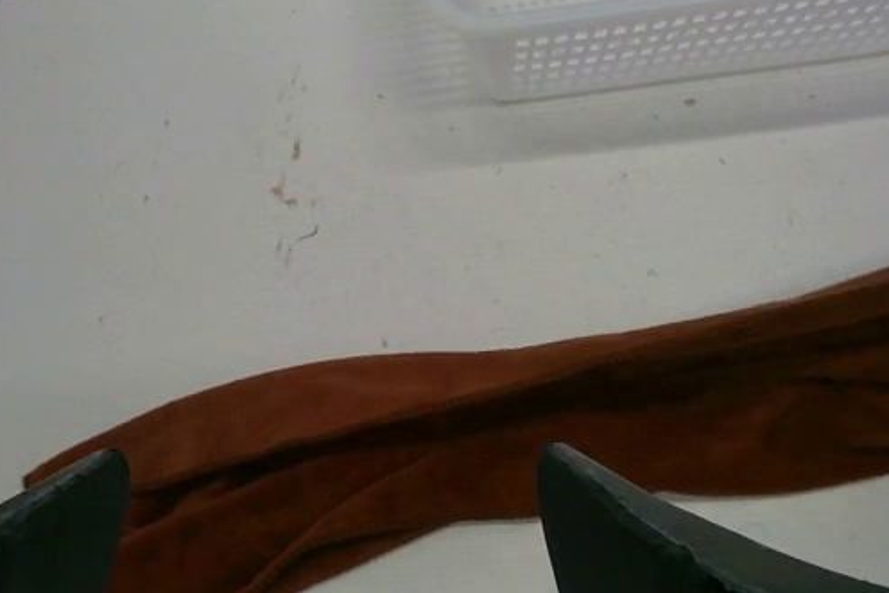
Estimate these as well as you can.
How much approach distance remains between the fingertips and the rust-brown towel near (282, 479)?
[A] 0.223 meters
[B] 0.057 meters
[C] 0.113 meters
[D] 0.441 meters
C
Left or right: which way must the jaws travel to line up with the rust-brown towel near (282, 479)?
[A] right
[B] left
B
